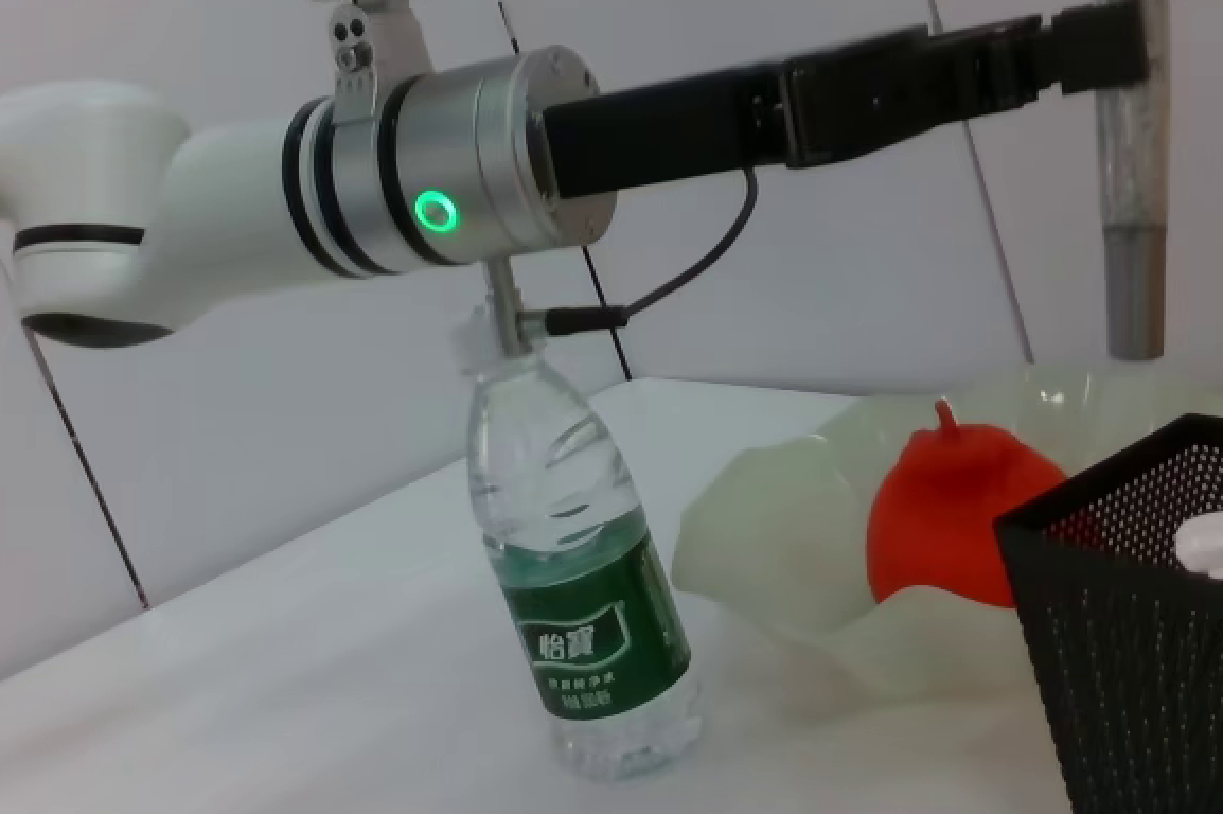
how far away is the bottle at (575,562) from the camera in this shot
Maybe 449 mm.

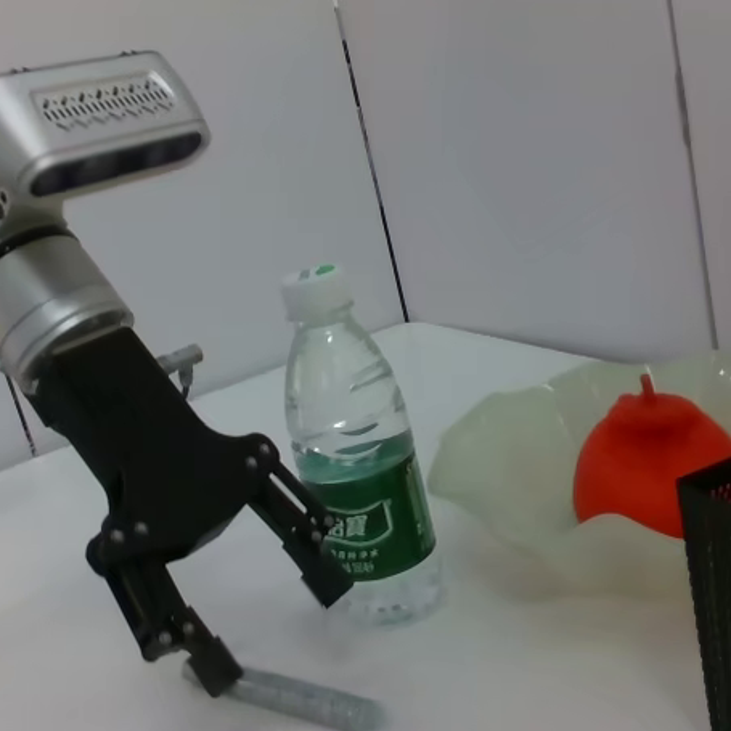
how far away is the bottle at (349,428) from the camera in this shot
Maybe 456 mm.

